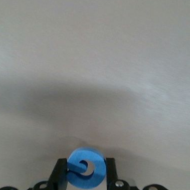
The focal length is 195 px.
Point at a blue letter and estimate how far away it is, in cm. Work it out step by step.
Pixel: (86, 168)
Edge pixels: (86, 147), (86, 189)
Size in the image = 189 − 147 = 42 px
Physical size ≈ 3.2 cm
Depth = focal length × physical size ÷ size in the image = 195 × 3.2 ÷ 42 = 14.9 cm
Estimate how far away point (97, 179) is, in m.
0.149
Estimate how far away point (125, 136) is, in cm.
18.6
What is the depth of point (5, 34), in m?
0.193
